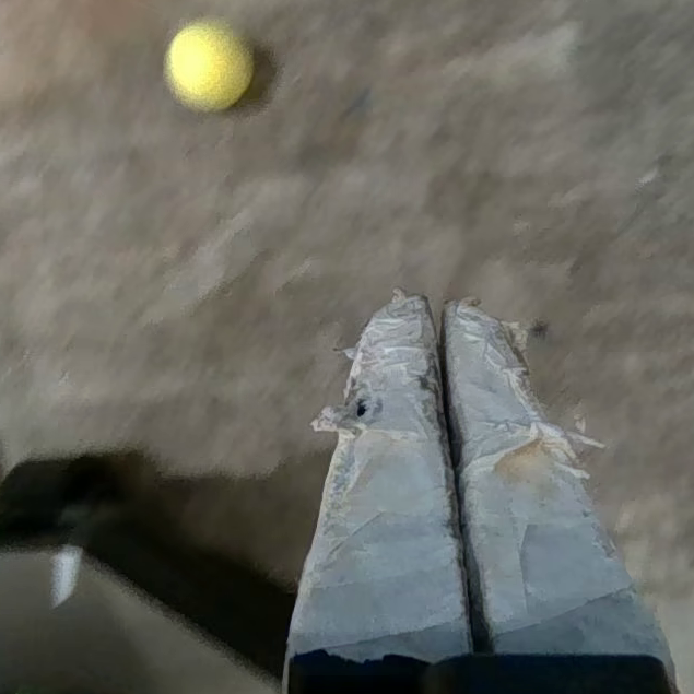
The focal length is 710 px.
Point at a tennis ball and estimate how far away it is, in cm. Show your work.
Location: (208, 66)
Edge pixels: (178, 100), (236, 33)
Size in the image = sqrt((236 - 178)^2 + (100 - 33)^2) = 89 px
Actual size ≈ 7.0 cm
Distance from the camera = focal length * actual size / size in the image = 710 * 7.0 / 89 = 55.8 cm
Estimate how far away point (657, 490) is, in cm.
61.4
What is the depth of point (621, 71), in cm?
57.0
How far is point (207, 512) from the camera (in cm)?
66.2
